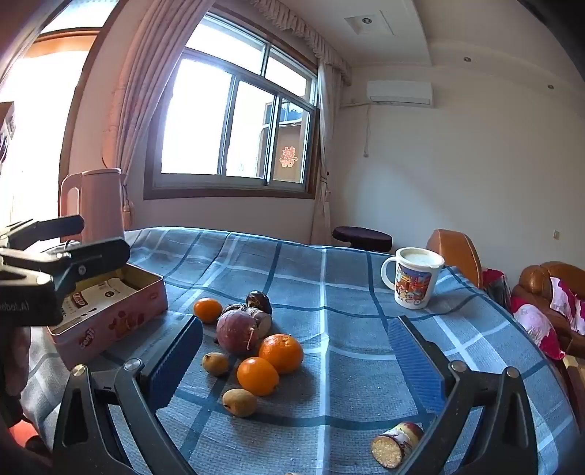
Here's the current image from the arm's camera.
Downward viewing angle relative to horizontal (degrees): 13°
